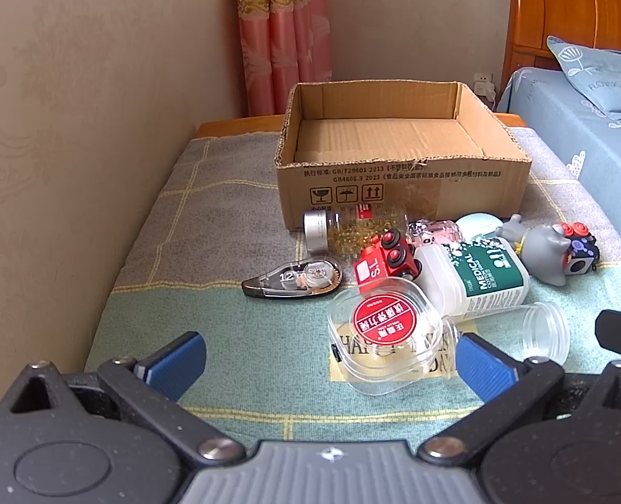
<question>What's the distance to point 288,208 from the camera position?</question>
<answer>Roughly 36.6 centimeters.</answer>
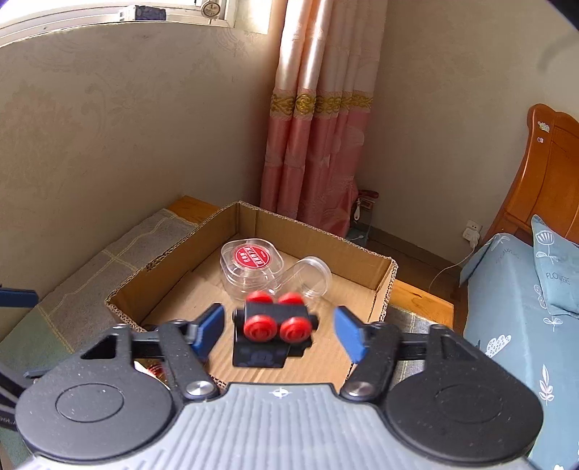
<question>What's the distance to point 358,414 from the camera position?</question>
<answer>Roughly 4.7 centimeters.</answer>
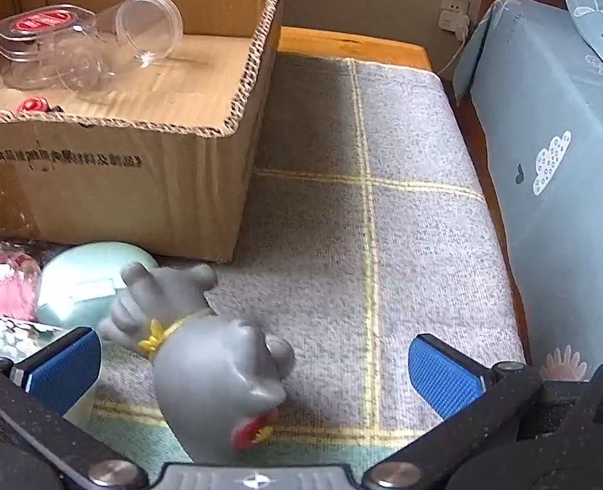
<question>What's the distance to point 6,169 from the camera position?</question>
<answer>Roughly 18.1 centimeters.</answer>
